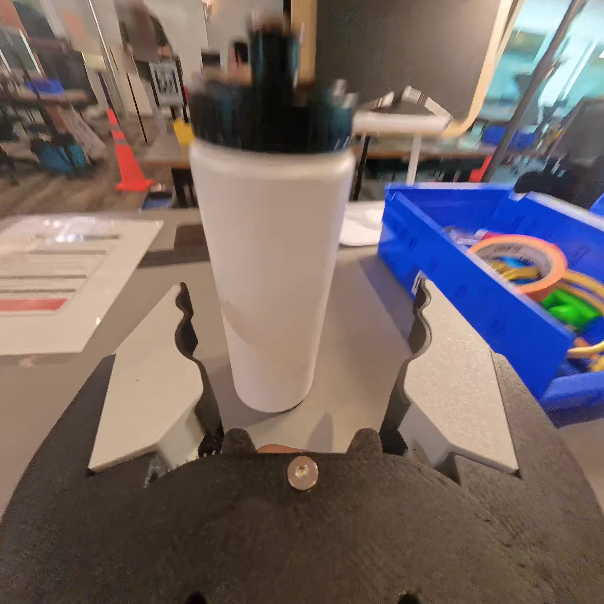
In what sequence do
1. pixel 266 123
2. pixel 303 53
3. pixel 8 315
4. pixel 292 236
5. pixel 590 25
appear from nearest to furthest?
1. pixel 266 123
2. pixel 292 236
3. pixel 8 315
4. pixel 303 53
5. pixel 590 25

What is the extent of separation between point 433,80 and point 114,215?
58.8cm

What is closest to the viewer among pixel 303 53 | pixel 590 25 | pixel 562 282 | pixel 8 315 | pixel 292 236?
pixel 292 236

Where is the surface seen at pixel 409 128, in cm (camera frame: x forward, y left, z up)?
(43.3, -18.4, 29.6)

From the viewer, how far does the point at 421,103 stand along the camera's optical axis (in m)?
0.42

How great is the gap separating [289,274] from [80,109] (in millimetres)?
4784

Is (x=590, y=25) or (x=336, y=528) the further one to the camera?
(x=590, y=25)

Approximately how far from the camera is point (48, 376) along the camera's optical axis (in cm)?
22.0

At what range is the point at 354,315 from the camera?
30.3cm

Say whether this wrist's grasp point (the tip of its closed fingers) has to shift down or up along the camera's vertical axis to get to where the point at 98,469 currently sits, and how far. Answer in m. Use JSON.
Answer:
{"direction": "down", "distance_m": 0.053}

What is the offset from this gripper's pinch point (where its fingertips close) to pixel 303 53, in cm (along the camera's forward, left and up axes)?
(21.3, -0.2, 34.2)

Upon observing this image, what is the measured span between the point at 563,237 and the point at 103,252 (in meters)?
0.62

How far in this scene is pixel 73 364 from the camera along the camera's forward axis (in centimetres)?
23.1

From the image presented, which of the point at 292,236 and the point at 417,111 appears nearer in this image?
the point at 292,236

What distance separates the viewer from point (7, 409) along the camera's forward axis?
198mm

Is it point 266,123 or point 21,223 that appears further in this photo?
point 21,223

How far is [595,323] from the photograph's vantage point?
0.934 feet

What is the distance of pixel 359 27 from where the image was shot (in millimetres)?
365

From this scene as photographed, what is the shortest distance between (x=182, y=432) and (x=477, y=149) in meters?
2.53

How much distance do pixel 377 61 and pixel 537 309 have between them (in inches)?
16.99

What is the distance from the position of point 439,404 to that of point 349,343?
0.21 meters

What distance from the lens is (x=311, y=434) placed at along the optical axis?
20.0cm

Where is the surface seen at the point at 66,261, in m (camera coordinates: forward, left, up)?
(0.341, 0.318, 0.054)

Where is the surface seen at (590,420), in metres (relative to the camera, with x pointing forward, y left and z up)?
(0.224, -0.255, -0.105)

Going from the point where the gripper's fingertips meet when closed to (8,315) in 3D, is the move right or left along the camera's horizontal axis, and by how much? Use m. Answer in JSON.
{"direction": "left", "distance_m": 0.309}

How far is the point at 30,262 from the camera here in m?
0.33

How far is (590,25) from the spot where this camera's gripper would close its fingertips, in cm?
743.0
